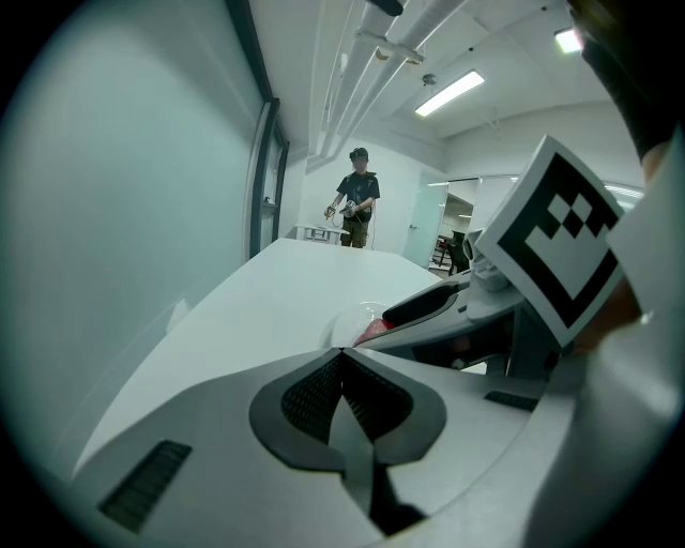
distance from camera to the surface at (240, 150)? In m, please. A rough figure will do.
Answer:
0.8 metres or so.
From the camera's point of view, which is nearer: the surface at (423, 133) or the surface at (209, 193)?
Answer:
the surface at (209, 193)
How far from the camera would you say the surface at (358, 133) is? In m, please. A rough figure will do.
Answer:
Estimated at 2.6 metres.
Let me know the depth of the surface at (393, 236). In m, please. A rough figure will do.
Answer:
3.5 metres or so.
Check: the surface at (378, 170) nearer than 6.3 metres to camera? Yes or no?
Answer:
Yes
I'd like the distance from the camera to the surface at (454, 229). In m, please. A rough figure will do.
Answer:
3.5 metres or so.
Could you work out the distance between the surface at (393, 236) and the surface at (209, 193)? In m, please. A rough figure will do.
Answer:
It comes to 3.4 metres.
